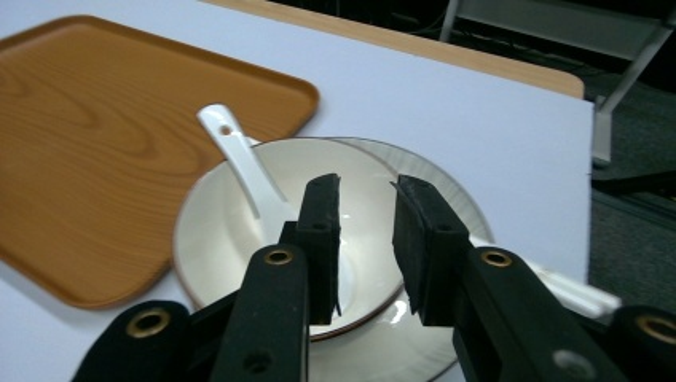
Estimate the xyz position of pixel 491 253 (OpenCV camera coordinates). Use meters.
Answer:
(0.032, 0.013, 0.071)

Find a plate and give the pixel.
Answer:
(453, 198)

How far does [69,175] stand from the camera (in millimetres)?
273

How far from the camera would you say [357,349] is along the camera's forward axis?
171mm

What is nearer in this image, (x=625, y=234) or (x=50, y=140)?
(x=50, y=140)

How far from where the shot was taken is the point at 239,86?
35.7 centimetres

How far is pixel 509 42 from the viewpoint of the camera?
4.971 feet

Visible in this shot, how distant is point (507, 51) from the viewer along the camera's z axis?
1.57 metres

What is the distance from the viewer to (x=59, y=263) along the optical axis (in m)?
0.22

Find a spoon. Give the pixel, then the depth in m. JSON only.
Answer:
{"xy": [241, 164], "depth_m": 0.186}

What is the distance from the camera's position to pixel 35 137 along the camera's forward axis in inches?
11.84

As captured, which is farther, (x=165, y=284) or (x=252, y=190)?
(x=165, y=284)

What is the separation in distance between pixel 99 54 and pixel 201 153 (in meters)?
0.23

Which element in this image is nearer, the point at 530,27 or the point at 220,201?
the point at 220,201

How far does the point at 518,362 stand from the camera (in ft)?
0.16

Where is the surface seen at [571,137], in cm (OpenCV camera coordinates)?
(21.9, -5.0, 32.2)

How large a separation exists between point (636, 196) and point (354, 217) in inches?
51.65

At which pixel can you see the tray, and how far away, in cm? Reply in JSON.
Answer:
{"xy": [98, 159], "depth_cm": 28.5}

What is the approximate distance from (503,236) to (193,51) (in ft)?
1.20

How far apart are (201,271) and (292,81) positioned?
247mm

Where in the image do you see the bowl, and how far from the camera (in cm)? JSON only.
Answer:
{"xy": [241, 231], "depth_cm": 18.3}
